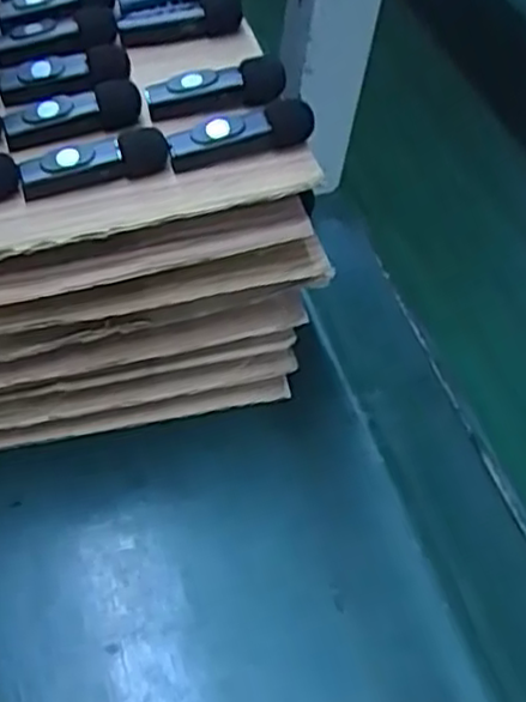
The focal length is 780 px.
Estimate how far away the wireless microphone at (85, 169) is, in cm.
33.9
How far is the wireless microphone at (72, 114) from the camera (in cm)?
35.9
